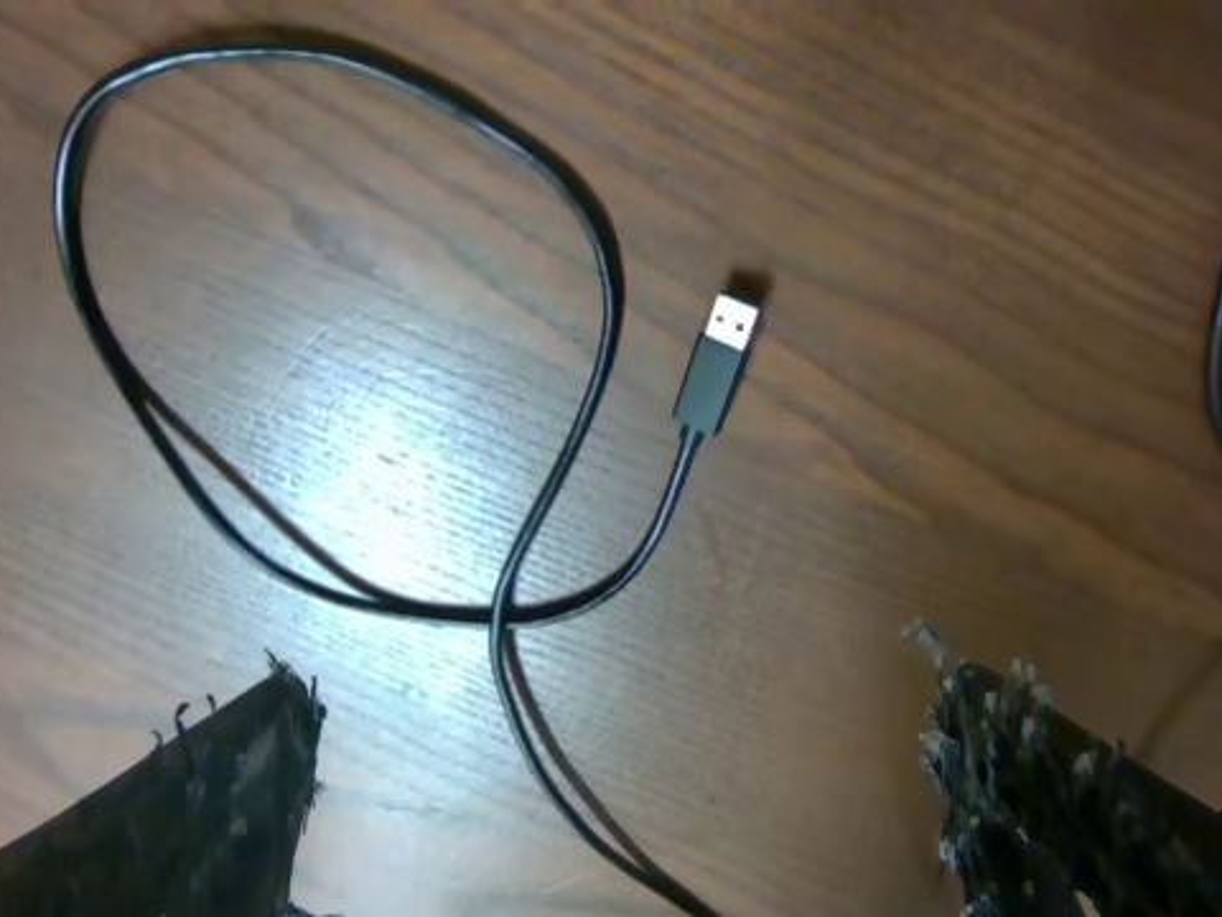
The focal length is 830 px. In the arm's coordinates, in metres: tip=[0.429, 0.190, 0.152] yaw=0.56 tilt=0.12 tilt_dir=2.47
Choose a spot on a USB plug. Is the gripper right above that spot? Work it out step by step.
USB plug: at (719, 360)
Where the gripper would land: (630, 404)
Offset right in the picture: about 0.025 m
Offset up in the picture: about 0.017 m
Picture right, in the arm's axes = (cos(yaw), sin(yaw)) = (cos(0.56), sin(0.56)) = (0.847, 0.531)
Picture up, in the arm's axes = (-sin(yaw), cos(yaw)) = (-0.531, 0.847)
Move = offset right * picture right + offset up * picture up = 0.025 * (0.847, 0.531) + 0.017 * (-0.531, 0.847) = (0.012, 0.028) m
Target = tip + move = (0.429, 0.190) + (0.012, 0.028) = (0.441, 0.218) m
Length of the move = sqrt(0.012^2 + 0.028^2) = 0.030 m
Lined up (within 0.02 m)? 0.030 >= 0.02, so no
